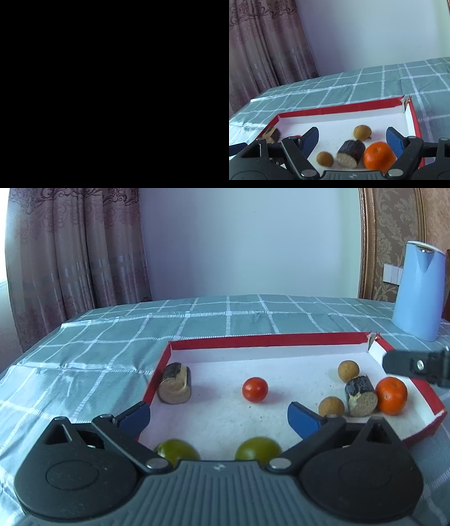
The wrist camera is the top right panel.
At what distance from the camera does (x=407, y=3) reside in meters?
0.79

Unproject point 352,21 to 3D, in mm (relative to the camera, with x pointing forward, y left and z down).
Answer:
(1065, -88, -533)

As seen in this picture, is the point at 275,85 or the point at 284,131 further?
the point at 275,85

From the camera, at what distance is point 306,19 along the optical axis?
4.126ft

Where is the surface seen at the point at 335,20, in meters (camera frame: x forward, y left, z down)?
(1.126, 0.037, -0.572)

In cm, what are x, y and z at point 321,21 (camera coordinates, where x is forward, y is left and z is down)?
(119.4, 17.1, -60.2)

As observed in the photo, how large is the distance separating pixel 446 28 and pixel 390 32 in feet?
1.33

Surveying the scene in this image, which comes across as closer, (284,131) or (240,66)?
(284,131)

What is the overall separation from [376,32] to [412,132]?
3.150 ft

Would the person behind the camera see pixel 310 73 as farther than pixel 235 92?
Yes

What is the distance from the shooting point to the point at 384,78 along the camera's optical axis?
18.37 inches

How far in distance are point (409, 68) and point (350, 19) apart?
763 millimetres

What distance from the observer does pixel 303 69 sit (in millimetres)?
1357

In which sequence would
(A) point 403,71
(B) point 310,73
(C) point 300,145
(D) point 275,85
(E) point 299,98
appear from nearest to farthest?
1. (C) point 300,145
2. (A) point 403,71
3. (E) point 299,98
4. (D) point 275,85
5. (B) point 310,73

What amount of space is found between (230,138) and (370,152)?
18.62 inches

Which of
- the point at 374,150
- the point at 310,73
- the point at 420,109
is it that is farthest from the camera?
the point at 310,73

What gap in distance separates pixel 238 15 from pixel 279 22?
0.42 metres

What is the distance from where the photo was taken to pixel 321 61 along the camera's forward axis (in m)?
1.39

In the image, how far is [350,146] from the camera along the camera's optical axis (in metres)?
0.20

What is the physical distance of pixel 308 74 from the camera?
1.42m

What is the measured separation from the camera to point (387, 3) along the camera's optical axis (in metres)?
0.86

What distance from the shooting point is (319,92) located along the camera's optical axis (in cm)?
51.5

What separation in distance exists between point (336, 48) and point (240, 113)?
0.92 metres
